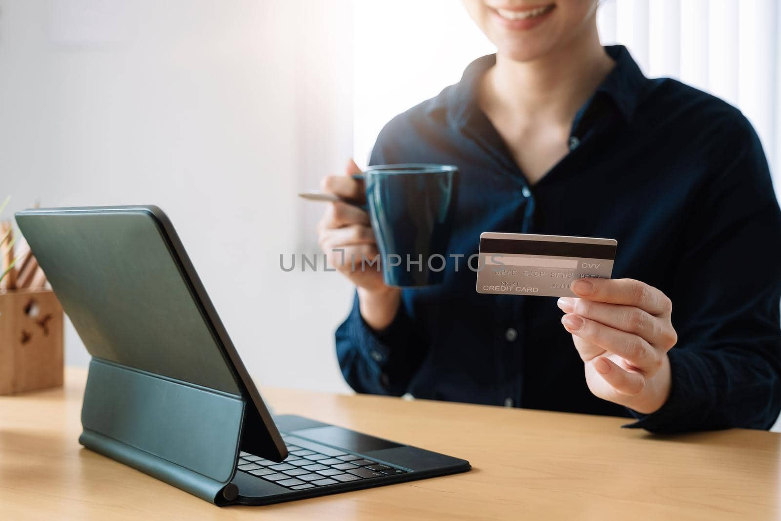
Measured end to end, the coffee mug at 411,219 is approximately 9.0 centimeters.
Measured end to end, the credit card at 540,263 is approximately 8.2 centimeters.
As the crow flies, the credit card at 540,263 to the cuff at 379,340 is 48.1 centimeters.
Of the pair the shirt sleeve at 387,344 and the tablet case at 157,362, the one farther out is the shirt sleeve.
